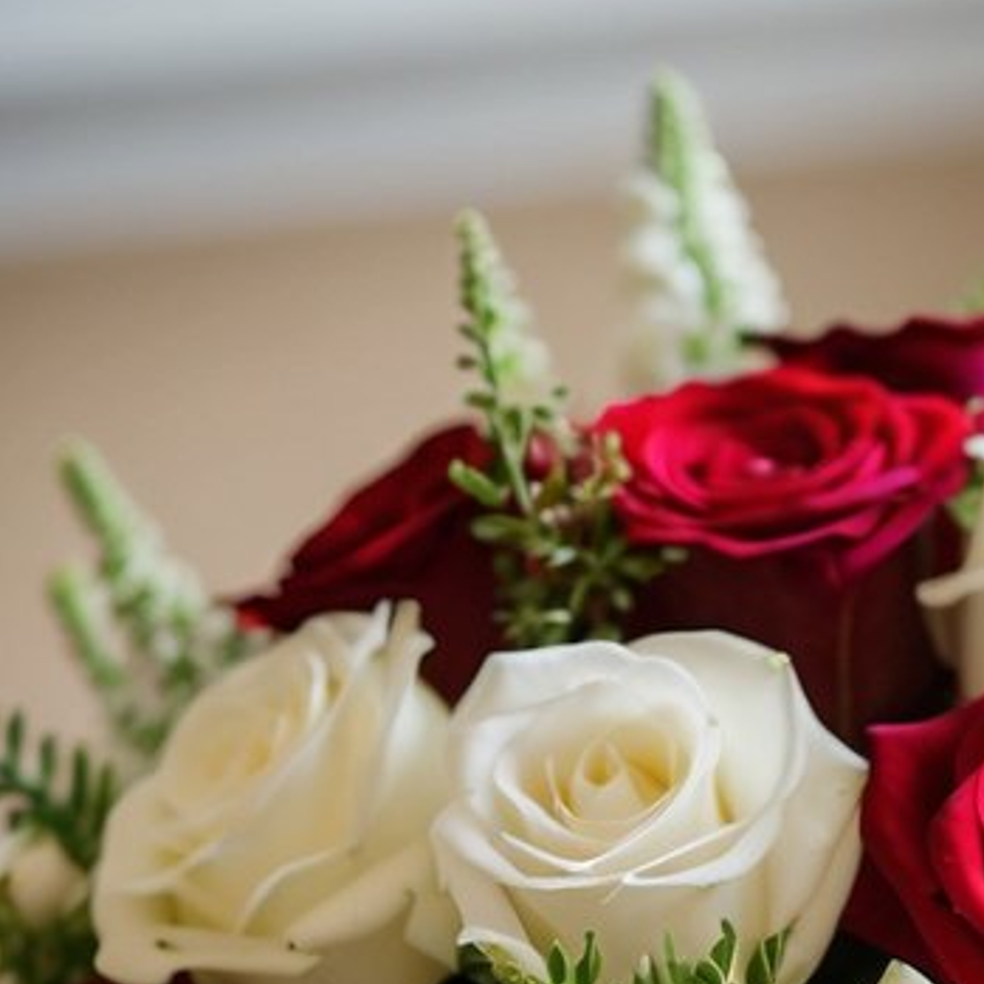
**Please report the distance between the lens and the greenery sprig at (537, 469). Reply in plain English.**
38.9 inches.

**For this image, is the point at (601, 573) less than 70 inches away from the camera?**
Yes.

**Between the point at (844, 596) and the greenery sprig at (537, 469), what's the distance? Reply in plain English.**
Somewhere around 2.4 inches.

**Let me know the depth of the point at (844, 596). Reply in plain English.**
That's 38.0 inches.

